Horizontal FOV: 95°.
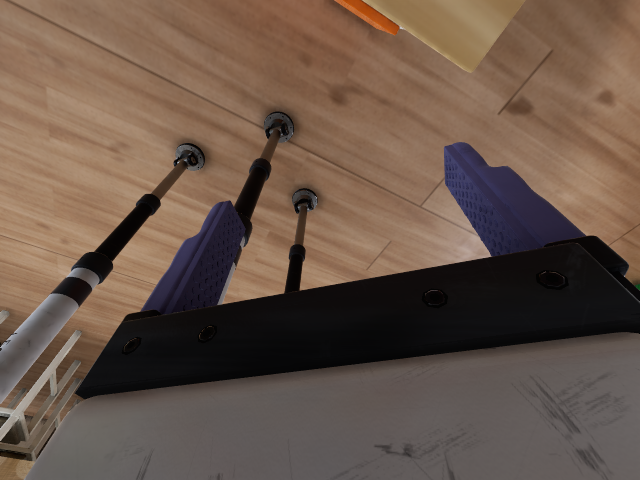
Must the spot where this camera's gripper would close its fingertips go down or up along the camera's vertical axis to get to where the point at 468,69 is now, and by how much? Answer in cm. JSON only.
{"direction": "up", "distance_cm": 15.1}

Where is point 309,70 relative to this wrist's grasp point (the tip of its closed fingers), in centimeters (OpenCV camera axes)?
(-3.8, -47.4, 71.6)

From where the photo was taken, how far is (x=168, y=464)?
4.7 centimetres

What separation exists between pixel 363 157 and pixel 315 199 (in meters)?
0.231

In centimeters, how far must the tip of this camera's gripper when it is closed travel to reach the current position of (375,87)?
87.4

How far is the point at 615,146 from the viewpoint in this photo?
0.981 m

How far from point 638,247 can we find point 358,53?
4.620 feet

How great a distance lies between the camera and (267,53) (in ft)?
2.767

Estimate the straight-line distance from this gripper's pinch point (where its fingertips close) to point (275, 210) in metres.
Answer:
1.038

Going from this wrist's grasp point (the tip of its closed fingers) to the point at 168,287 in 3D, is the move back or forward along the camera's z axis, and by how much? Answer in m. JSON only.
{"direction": "back", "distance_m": 0.043}

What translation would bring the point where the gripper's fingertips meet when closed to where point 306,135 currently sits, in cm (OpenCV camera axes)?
(-5.2, -32.4, 83.3)

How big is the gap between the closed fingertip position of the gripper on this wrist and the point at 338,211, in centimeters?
101.9

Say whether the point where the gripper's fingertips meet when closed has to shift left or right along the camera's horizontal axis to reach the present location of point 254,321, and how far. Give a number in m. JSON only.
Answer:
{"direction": "left", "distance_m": 0.022}

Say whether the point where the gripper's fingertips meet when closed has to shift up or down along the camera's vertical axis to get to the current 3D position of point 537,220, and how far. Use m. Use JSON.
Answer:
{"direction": "down", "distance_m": 0.019}

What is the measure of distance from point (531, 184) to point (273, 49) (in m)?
0.993

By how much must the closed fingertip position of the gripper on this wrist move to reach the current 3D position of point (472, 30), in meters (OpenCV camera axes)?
(0.139, -0.176, 0.132)

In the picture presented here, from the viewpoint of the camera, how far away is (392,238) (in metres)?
1.240

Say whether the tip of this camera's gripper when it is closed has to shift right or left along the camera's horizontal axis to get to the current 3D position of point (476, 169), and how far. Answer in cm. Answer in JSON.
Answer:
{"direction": "right", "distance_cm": 5.2}

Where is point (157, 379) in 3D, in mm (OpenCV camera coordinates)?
(-34, 29, 62)

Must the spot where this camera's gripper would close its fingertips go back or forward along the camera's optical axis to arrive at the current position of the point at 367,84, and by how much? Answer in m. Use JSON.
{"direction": "forward", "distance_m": 0.735}
